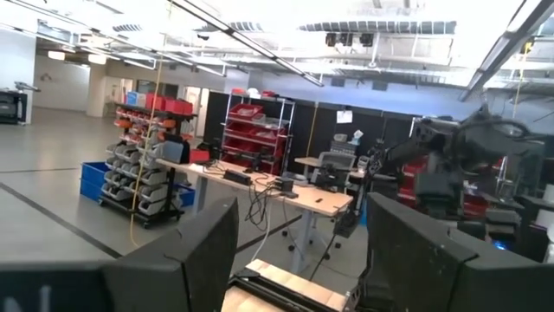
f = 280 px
What's the distance to the point at [419, 54] from the camera position?
A) 4.16 metres
B) 2.17 metres
A)
What's the distance to the point at [102, 201] from the camera position?
A) 3.23 metres
B) 1.52 metres
C) 0.72 metres
D) 6.84 metres
A)
The point at [339, 193] nearer to the lens than the point at [450, 21]?
A) Yes
B) No
A)
